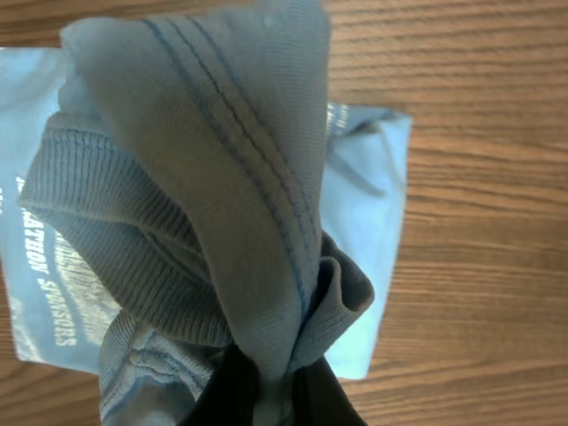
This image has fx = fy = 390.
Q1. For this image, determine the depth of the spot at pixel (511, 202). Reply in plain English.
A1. Its depth is about 26.1 cm.

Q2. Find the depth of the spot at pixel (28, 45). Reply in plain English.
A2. Maybe 21.0 cm.

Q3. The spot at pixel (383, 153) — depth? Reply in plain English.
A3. The spot at pixel (383, 153) sits about 21.5 cm away.

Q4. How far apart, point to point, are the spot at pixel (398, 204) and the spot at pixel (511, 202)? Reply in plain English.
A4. The distance is about 9.4 cm.

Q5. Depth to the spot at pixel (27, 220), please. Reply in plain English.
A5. 22.2 cm from the camera.

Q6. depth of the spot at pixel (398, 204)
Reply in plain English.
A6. It's 22.5 cm away.

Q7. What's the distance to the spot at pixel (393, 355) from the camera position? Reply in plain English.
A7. 28.3 cm or so.

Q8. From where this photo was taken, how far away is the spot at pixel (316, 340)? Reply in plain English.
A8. Somewhere near 8.7 cm.

